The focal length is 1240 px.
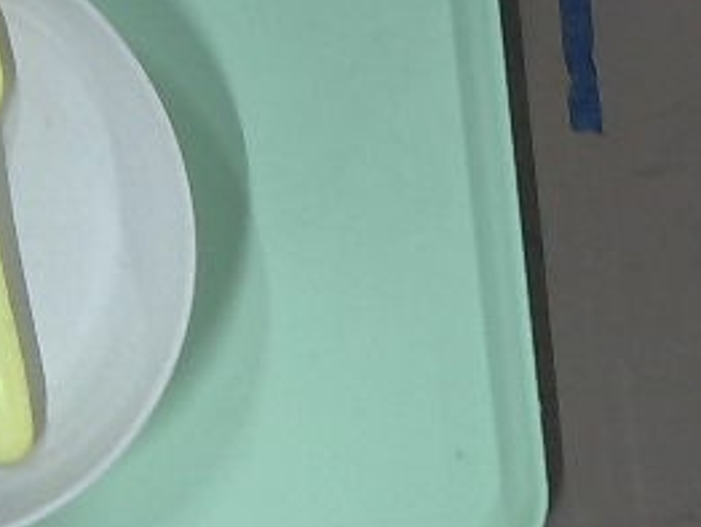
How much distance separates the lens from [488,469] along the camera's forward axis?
410mm

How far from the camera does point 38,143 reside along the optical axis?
41.0 centimetres

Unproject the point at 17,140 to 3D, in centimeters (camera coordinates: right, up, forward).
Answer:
(-10.6, 3.9, 41.1)

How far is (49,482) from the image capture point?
16.14 inches

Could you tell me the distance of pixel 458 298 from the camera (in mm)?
407

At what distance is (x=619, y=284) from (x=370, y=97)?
10.1 centimetres

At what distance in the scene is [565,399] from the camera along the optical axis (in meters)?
0.409

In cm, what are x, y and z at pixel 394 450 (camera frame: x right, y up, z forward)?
(1.5, -6.2, 41.2)

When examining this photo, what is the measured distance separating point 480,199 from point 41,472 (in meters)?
0.170

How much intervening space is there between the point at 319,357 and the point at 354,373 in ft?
0.041

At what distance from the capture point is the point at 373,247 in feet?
1.337

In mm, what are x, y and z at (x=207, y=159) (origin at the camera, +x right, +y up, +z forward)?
(-46, 34, 409)

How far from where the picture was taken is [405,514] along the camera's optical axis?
0.413 metres

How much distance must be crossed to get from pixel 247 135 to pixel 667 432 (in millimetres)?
169

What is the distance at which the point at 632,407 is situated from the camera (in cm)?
40.7

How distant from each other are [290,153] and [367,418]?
0.297ft

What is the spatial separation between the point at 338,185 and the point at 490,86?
58 millimetres

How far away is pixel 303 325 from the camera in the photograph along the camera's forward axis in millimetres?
411
